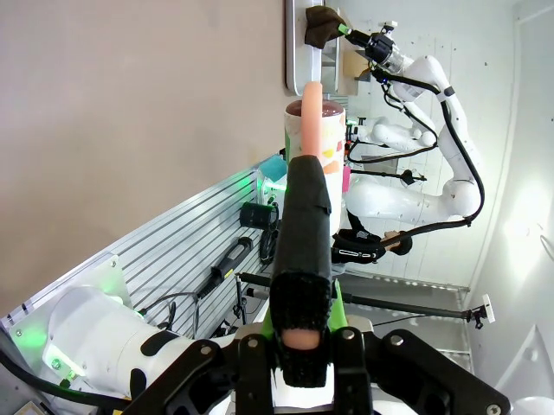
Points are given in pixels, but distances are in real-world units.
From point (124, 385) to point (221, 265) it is 0.537m.
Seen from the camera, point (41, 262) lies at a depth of 0.226m.
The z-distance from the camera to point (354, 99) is 3.344m.
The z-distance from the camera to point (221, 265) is 0.852m.
